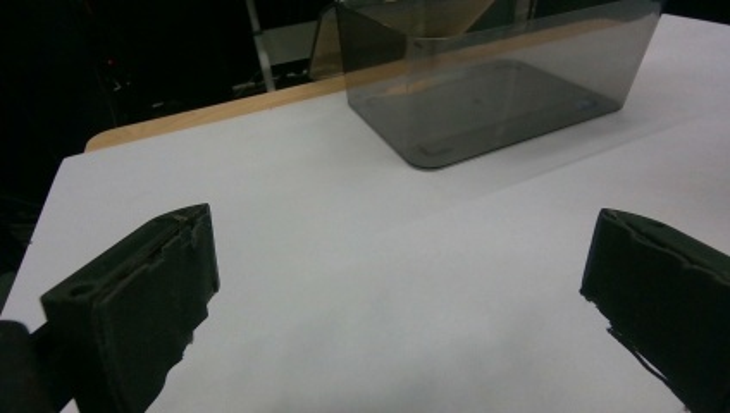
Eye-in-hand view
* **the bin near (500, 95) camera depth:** 27 cm.
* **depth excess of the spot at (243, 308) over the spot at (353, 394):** 4 cm.
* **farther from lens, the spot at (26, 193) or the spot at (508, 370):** The spot at (26, 193).
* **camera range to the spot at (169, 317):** 7 cm.
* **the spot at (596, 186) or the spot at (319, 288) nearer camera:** The spot at (319, 288).
